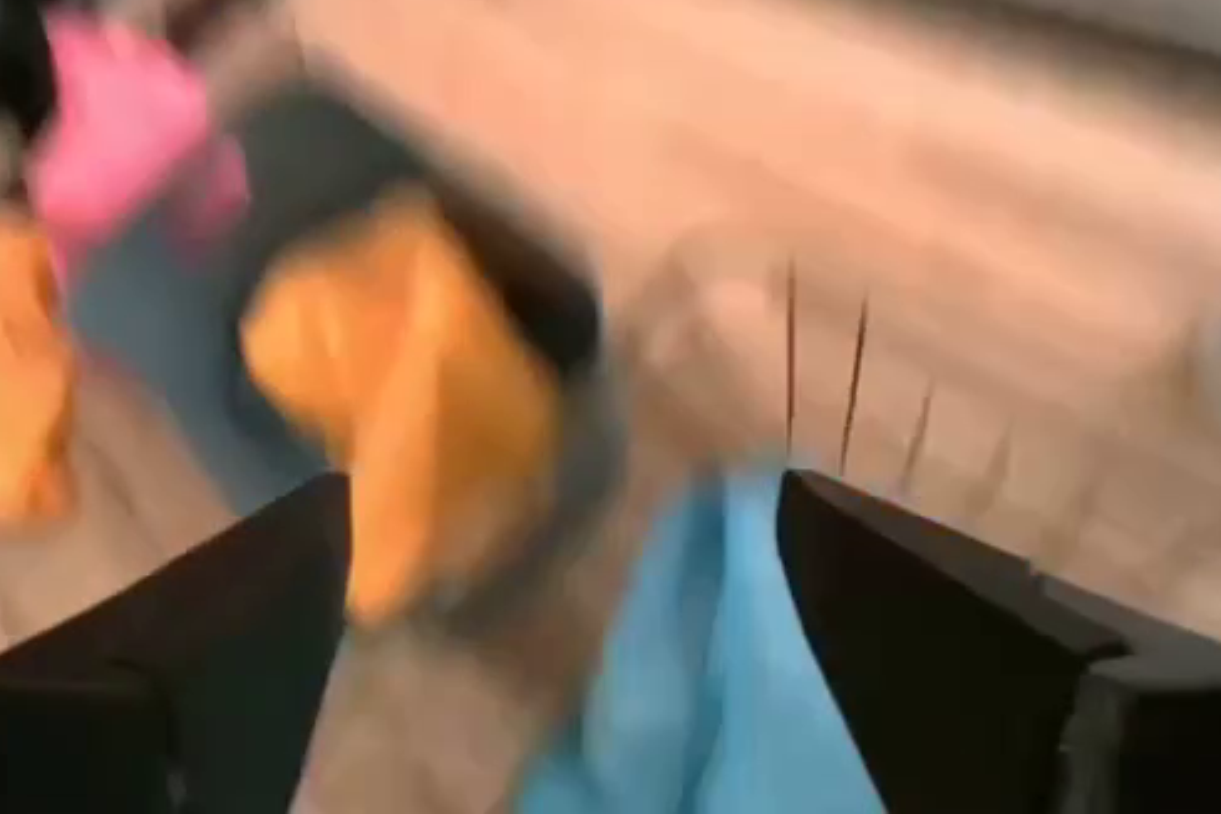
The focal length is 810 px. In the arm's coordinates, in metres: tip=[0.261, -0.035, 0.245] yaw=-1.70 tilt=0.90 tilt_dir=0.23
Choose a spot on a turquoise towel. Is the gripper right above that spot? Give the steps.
Turquoise towel: pixel (683, 663)
Going straight down, the gripper lands at: (785, 678)
Error right in the image ~ -0.026 m
Error up in the image ~ 0.001 m
Image right, in the arm's axes = (cos(yaw), sin(yaw)) = (cos(-1.70), sin(-1.70)) = (-0.129, -0.992)
Image up, in the arm's axes = (-sin(yaw), cos(yaw)) = (0.992, -0.129)
Move = error right * image right + error up * image up = -0.026 * (-0.129, -0.992) + 0.001 * (0.992, -0.129) = (0.004, 0.026) m
Goal = tip + move = (0.261, -0.035) + (0.004, 0.026) = (0.265, -0.009) m
Distance to move = sqrt(0.004**2 + 0.026**2) = 0.026 m
Lined up (within 0.02 m)? 0.026 >= 0.02, so no
